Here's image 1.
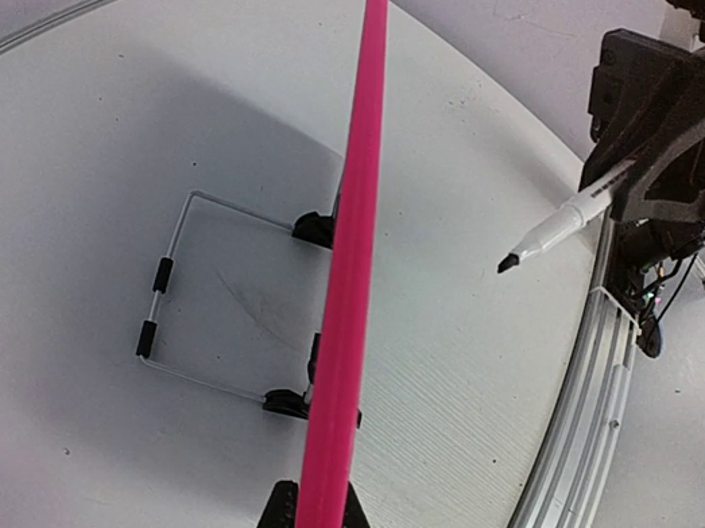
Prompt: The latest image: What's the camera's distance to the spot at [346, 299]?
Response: The spot at [346, 299] has a depth from the camera of 6.8 centimetres.

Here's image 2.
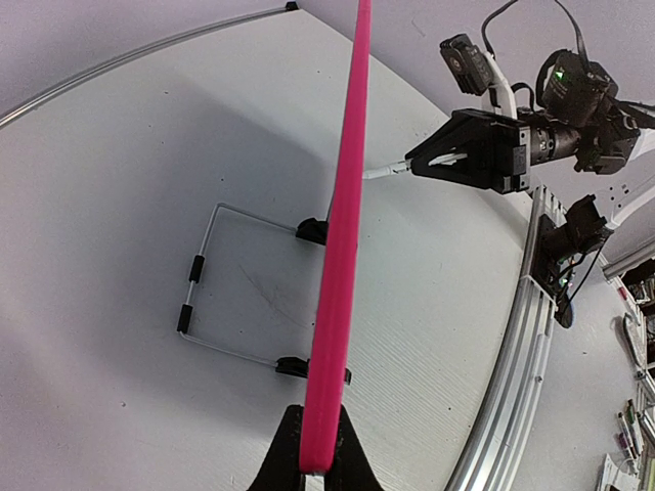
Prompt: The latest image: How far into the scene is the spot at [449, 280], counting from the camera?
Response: The z-distance from the camera to the spot at [449, 280] is 46.3 centimetres.

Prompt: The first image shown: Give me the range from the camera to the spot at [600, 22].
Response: The camera sees the spot at [600, 22] at a depth of 57.6 centimetres.

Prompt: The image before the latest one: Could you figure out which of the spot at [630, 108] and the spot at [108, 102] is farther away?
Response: Of the spot at [630, 108] and the spot at [108, 102], the one with the larger depth is the spot at [108, 102].

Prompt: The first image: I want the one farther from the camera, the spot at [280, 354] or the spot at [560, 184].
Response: Comparing the spot at [560, 184] and the spot at [280, 354], the more distant object is the spot at [560, 184].

